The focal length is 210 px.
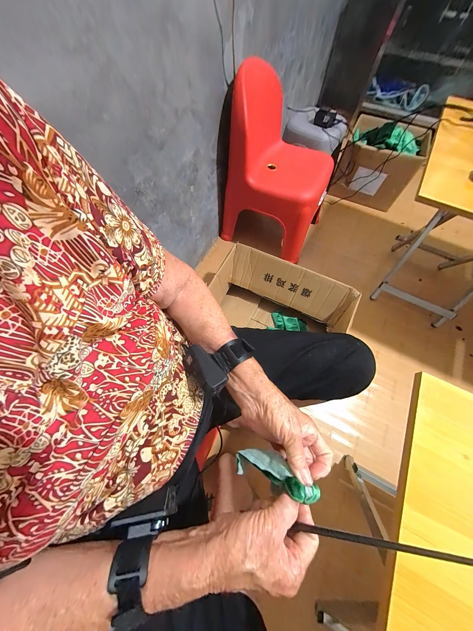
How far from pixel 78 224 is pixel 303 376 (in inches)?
15.23

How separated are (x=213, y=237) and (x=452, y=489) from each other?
1.09m

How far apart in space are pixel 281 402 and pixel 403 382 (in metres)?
0.79

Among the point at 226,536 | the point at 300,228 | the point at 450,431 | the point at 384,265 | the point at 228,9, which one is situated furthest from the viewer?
the point at 384,265

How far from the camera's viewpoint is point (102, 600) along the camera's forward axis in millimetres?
188

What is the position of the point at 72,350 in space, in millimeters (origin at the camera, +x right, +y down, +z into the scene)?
(-120, 26, 153)

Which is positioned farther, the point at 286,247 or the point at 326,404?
the point at 286,247

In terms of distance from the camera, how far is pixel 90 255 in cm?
16.4

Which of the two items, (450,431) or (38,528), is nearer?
(38,528)

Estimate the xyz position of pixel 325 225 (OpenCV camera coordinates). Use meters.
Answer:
(0.480, -0.480, 1.128)

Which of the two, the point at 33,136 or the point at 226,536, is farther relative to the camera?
the point at 226,536

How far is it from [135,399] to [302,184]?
125.1 cm

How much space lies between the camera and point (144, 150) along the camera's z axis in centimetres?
51.1

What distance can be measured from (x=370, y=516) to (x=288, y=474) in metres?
0.48

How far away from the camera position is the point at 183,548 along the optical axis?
0.21 m

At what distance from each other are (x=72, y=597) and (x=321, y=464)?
27.0 cm

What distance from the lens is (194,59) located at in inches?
21.54

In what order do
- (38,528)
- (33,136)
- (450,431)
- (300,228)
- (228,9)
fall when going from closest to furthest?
(33,136) < (38,528) < (450,431) < (228,9) < (300,228)

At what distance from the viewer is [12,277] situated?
4.99 inches

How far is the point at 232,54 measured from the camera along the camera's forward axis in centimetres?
64.5

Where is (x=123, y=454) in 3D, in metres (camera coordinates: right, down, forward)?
(-0.120, 0.147, 0.222)

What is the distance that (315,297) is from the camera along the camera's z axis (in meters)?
0.77

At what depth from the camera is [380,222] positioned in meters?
1.10
